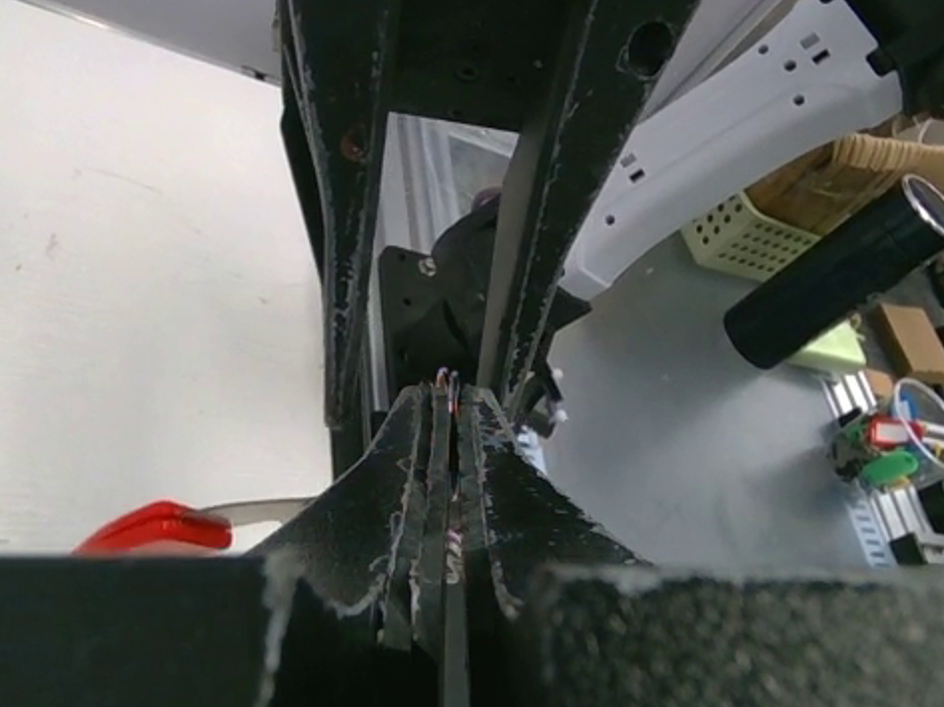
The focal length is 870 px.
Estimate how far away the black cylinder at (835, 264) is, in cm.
74.4
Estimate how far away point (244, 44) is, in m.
0.672
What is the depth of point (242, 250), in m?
0.564
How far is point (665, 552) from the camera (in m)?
0.617
